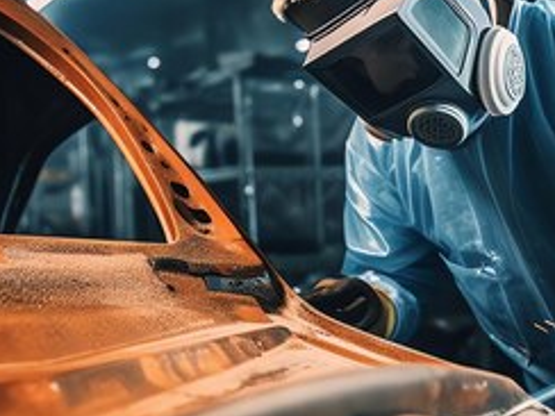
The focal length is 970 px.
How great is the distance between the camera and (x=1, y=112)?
206 centimetres

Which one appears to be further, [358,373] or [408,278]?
[408,278]

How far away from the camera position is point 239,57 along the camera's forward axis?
681 cm

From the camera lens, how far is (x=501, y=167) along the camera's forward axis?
198 cm

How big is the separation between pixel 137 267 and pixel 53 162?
34.7ft

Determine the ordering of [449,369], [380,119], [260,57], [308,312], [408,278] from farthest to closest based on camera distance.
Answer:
[260,57] > [408,278] > [380,119] > [308,312] > [449,369]

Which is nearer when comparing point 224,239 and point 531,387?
point 224,239

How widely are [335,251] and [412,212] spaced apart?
185 inches

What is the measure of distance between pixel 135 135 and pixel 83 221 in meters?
9.57

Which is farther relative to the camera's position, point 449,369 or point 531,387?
point 531,387

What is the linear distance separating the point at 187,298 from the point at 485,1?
1.01 m

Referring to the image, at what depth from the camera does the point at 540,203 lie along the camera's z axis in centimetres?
197

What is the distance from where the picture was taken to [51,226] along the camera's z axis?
11.2 meters

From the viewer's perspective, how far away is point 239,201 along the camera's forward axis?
700cm

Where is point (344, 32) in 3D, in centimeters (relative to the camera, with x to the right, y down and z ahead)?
(12, -32, 180)

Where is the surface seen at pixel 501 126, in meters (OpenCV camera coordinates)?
(0.46, -0.17, 1.97)

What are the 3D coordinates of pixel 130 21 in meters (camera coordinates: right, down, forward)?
(-1.43, -1.85, 9.95)

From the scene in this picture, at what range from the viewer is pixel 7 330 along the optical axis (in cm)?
102

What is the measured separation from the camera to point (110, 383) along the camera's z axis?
93cm

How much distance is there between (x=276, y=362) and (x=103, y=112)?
714 mm

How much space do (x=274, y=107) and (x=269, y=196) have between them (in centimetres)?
64

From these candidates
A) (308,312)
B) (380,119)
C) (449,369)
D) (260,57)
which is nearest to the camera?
(449,369)

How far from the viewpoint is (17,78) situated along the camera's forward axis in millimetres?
1962
